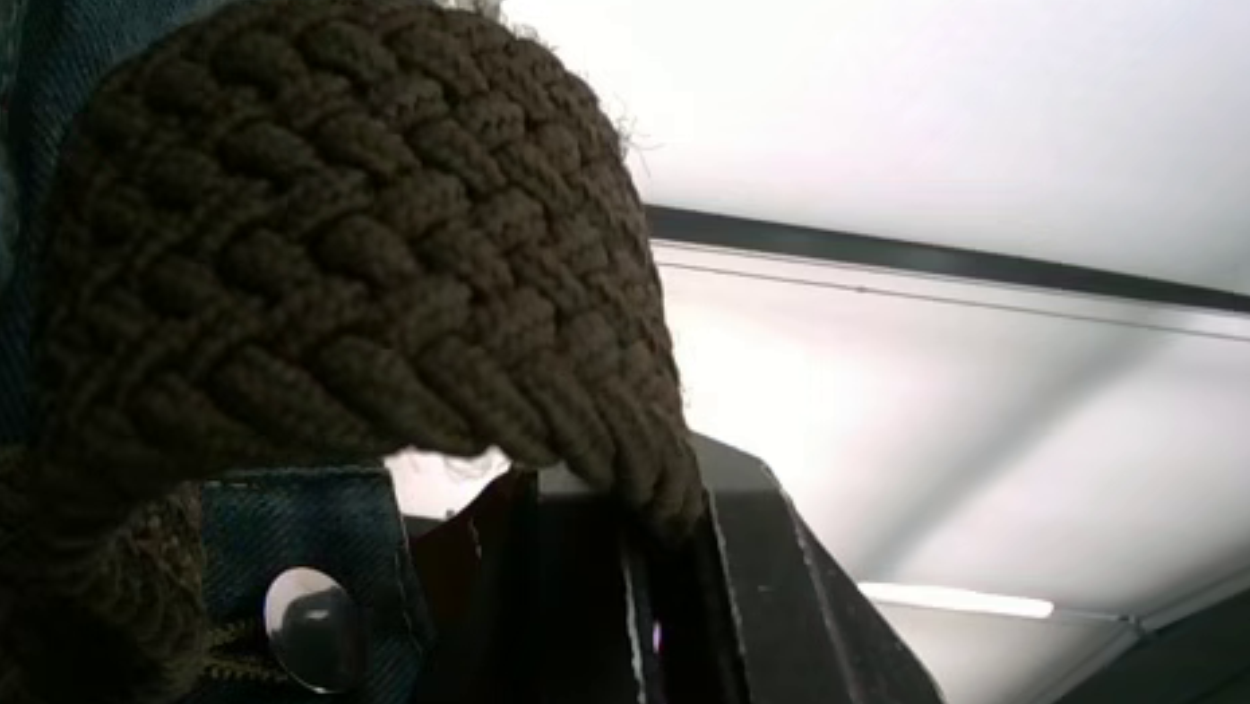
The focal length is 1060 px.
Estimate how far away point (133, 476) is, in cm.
6.7
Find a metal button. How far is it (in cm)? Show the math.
Pixel: (315, 622)
Edge pixels: (315, 570), (315, 691)
Apparent size = 691 − 570 = 121 px
True size ≈ 1.3 cm
Depth = focal length × true size / apparent size = 1060 × 1.3 / 121 = 11.4 cm
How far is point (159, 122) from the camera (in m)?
0.07
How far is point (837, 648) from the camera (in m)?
0.07
